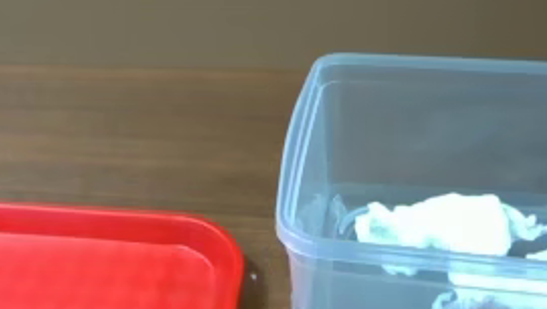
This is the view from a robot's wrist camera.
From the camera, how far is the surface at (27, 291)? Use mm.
373 mm
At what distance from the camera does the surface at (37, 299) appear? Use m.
0.366 m
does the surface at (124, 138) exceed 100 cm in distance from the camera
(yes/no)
no
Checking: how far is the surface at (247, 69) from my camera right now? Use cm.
62.9 cm
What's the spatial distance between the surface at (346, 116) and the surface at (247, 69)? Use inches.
9.6 in
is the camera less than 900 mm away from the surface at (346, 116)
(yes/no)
yes
